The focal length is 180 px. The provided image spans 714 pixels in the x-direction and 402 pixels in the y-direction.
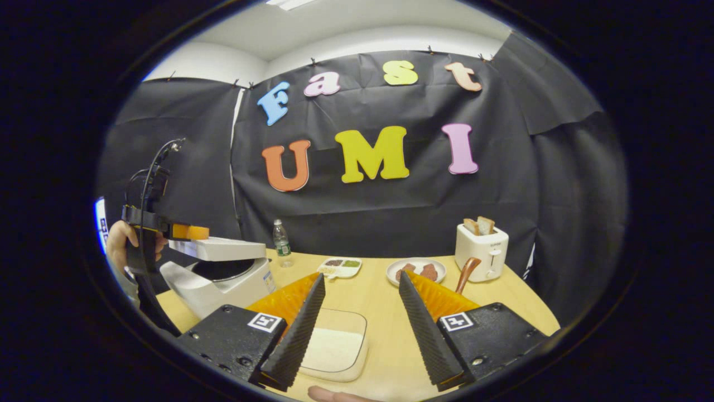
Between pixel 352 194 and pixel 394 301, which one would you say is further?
pixel 352 194

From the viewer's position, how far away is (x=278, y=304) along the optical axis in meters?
0.084

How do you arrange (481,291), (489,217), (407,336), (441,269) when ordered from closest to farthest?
(407,336)
(481,291)
(441,269)
(489,217)

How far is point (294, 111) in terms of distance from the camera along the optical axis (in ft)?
2.813

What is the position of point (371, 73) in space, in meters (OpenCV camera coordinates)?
(0.075, -0.914, 0.828)

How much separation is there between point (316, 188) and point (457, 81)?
3.766 ft

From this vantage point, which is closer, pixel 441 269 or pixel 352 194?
pixel 441 269

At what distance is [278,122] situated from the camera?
85.7 centimetres

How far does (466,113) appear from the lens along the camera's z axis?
0.740 meters

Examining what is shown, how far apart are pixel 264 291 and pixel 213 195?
874mm

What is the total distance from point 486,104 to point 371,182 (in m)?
0.891

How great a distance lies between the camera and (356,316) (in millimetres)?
363

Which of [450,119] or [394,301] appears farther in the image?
[450,119]

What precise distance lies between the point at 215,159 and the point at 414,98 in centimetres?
124.7

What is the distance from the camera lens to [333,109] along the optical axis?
2.855ft

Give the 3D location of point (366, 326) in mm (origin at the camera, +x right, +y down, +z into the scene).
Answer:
(16, 315, 318)

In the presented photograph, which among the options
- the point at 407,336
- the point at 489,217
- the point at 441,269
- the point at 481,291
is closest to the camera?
the point at 407,336

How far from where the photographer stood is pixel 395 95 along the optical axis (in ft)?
2.679

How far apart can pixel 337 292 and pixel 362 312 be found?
12.7cm

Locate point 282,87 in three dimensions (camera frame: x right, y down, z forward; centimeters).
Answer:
(-48.0, -82.9, 82.2)

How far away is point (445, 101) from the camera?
75.3 centimetres

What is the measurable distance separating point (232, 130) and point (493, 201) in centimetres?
157.9

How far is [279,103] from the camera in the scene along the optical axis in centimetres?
84.5
